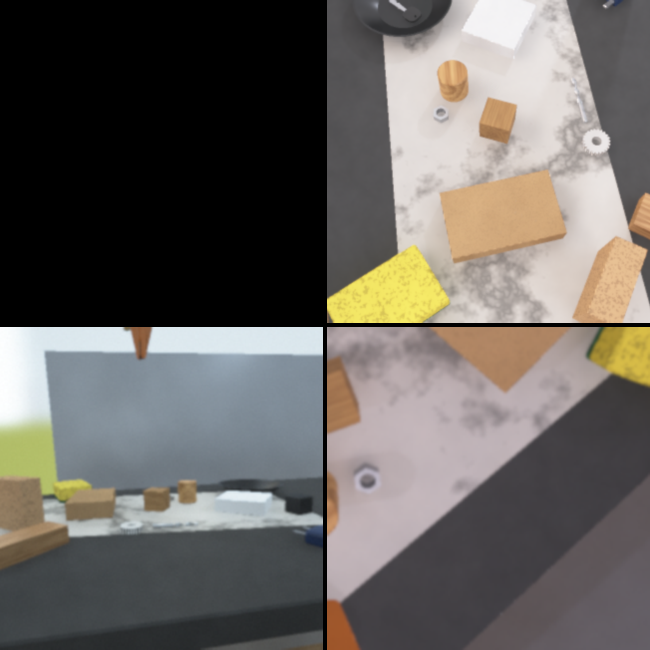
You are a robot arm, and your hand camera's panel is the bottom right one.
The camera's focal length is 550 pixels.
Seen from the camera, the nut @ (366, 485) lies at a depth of 42.2 cm.
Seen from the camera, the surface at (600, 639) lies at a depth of 79.0 cm.
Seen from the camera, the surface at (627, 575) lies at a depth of 81.7 cm.
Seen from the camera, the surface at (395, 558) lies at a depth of 46.6 cm.
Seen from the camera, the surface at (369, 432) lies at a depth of 40.8 cm.
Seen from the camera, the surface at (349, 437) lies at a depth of 40.6 cm.
